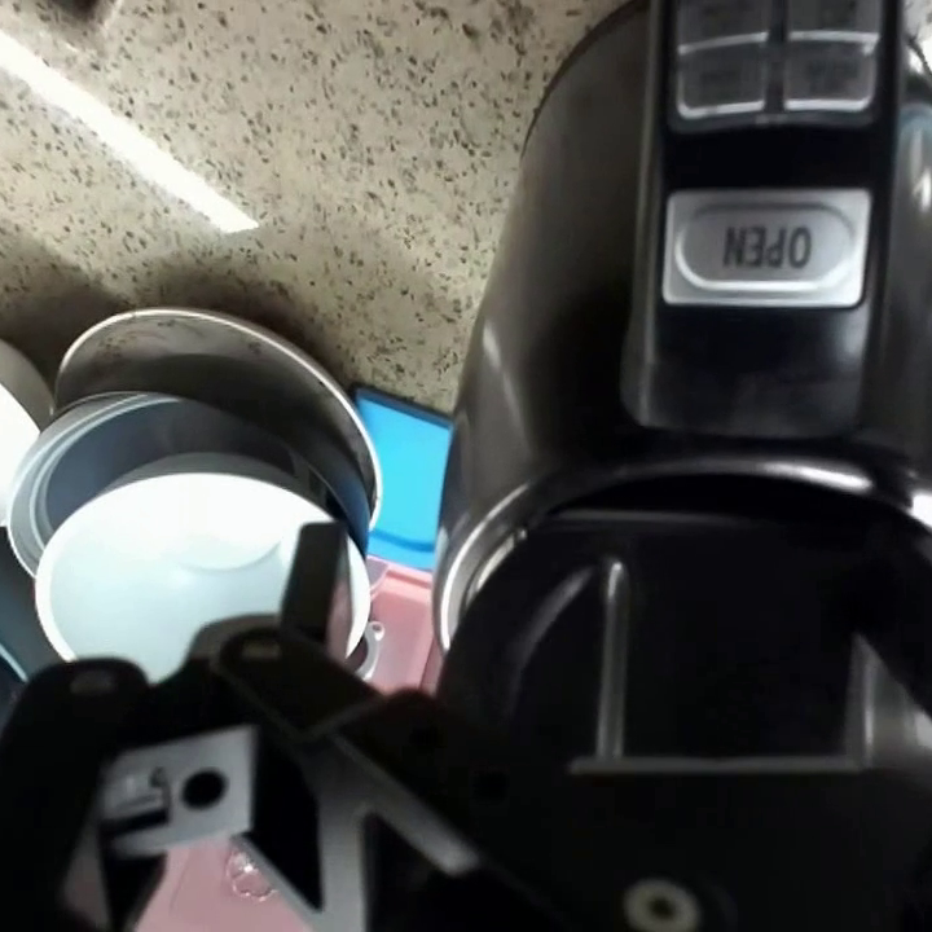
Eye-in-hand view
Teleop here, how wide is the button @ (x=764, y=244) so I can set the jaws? About 0.018 m, judging by the image.
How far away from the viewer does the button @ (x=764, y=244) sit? The camera is 0.149 m from the button @ (x=764, y=244).
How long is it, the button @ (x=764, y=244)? That's around 0.030 m.
